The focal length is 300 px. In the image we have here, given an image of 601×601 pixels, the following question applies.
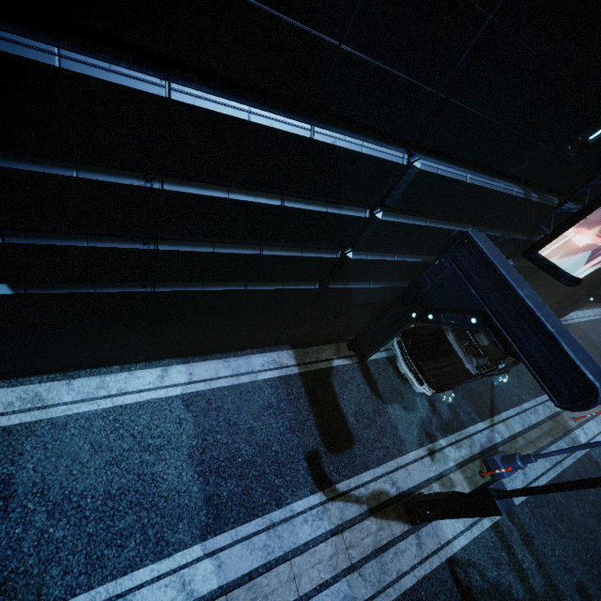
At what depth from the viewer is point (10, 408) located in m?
5.50

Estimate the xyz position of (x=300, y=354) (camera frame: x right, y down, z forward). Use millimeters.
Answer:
(-14, 1571, 8742)

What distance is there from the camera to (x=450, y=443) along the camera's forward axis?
9023 millimetres

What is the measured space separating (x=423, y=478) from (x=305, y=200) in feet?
26.0

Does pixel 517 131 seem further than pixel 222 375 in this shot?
No

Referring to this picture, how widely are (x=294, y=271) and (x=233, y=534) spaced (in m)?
5.11

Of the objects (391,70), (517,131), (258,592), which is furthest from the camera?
(258,592)

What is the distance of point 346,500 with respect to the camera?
22.6 feet

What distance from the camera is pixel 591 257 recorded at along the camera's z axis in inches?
416

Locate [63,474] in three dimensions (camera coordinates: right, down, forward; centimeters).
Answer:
(-415, 305, 526)

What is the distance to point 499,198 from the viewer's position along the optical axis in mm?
5617

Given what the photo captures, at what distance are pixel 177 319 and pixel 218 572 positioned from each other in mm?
4572

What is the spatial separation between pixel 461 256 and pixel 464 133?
2.68 metres

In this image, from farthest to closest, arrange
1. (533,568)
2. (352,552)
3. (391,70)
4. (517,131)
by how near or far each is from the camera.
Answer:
(533,568) → (352,552) → (517,131) → (391,70)

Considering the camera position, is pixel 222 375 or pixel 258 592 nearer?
pixel 258 592

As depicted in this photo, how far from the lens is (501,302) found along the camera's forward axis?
5.67 m

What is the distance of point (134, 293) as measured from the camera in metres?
4.55

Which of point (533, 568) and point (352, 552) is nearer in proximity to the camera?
point (352, 552)

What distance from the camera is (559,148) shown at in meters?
5.32

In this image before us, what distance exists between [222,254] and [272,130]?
6.33 ft

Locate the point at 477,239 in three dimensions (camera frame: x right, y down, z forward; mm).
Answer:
(3550, -1215, 6027)

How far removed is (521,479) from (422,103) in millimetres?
11125

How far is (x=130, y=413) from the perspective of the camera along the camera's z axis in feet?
20.3
